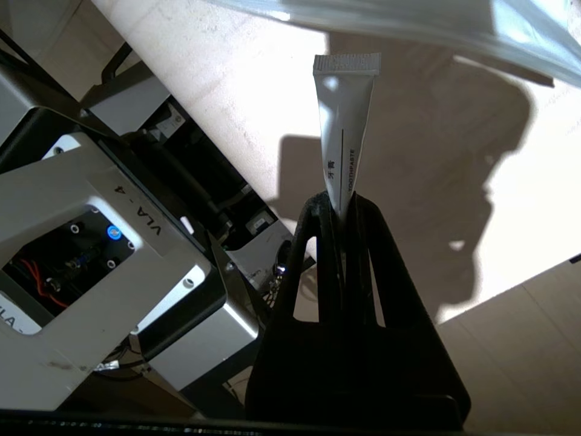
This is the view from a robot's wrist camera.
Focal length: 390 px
Where along the depth axis is the spot at pixel [152, 286], counting from the camera? In centimeters, please. A rough figure will do.
Answer: 34 centimetres.
Camera-to-spot at pixel [296, 132] range? In centimeters, please. A rough figure will do.
Answer: Close to 23 centimetres.
In this image, which is closer: the spot at pixel [480, 237] or the spot at pixel [498, 392]?
Answer: The spot at pixel [480, 237], by the look of it.
What distance is there between the spot at pixel [107, 41] and the spot at pixel [296, 132]? In centimeters, please. A rough figure will do.
Answer: That's roughly 106 centimetres.
what is distance of the spot at pixel [281, 200] to the camera
In centimeters, please. A rough figure will do.
Answer: I'd estimate 25 centimetres.
The spot at pixel [456, 165] — depth? In centimeters, please. A rough figure will do.
Answer: It's roughly 22 centimetres from the lens.
Compute the depth of the spot at pixel [107, 41] in camera coordinates. In centimeters, please. A rough figure will do.
Answer: Roughly 106 centimetres from the viewpoint.
